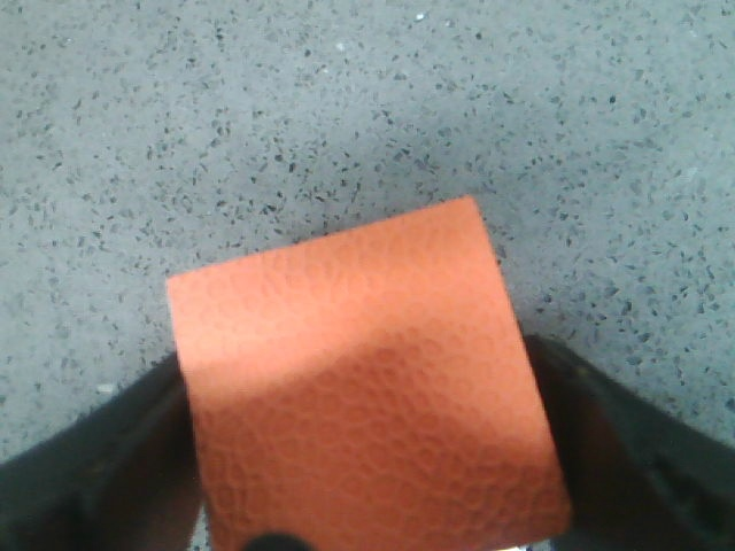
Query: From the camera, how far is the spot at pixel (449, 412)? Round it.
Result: 4 in.
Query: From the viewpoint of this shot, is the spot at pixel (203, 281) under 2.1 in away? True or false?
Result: False.
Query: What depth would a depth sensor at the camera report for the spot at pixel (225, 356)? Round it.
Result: 4 in.
